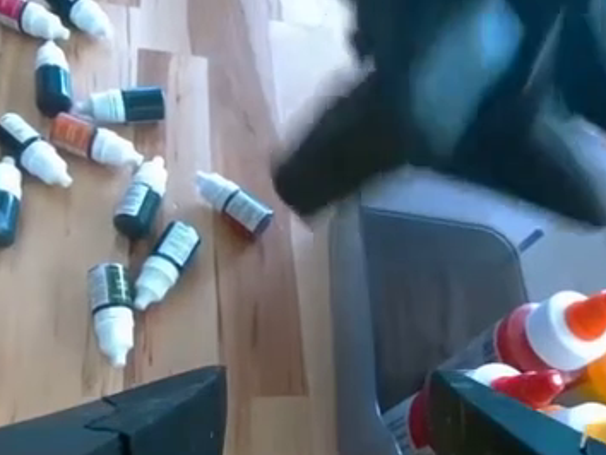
**Question:** How far does the arm still need to advance before the fingertips are even with the round bottles at (598, 372)?
**Answer:** roughly 0.081 m

**Question:** Looking at the gripper, is the round bottles at (598, 372) off to its left or its right?
**Answer:** right

